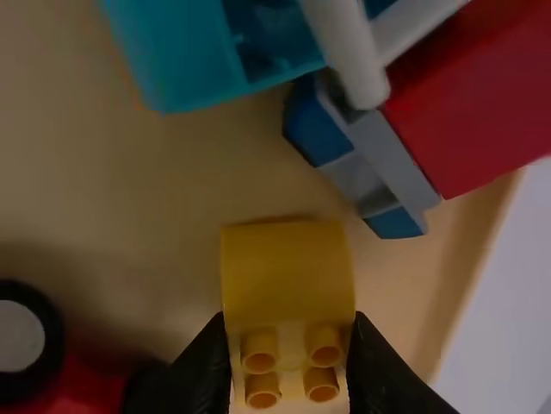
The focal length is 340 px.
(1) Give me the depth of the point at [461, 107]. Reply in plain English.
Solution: From where the picture was taken, the point at [461, 107] is about 6.7 cm away.
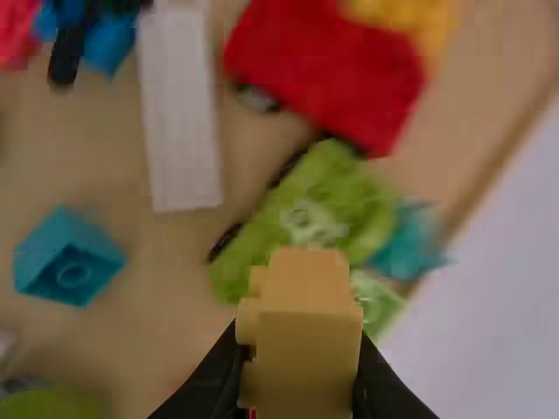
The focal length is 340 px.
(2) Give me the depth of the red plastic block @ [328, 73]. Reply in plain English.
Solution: From where the picture was taken, the red plastic block @ [328, 73] is about 15.6 cm away.
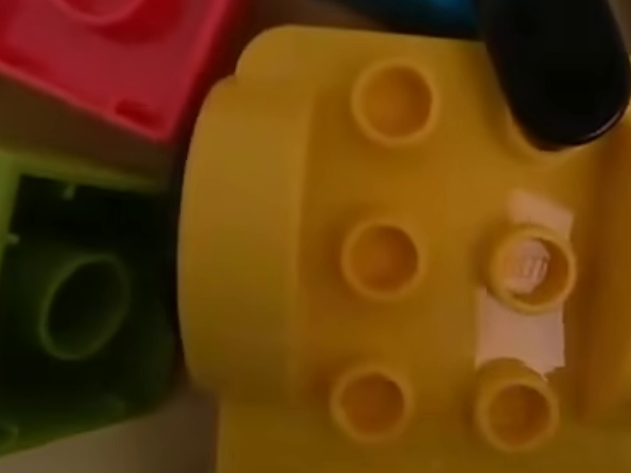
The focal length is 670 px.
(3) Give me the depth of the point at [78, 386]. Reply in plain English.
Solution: From where the picture was taken, the point at [78, 386] is about 8.6 cm away.
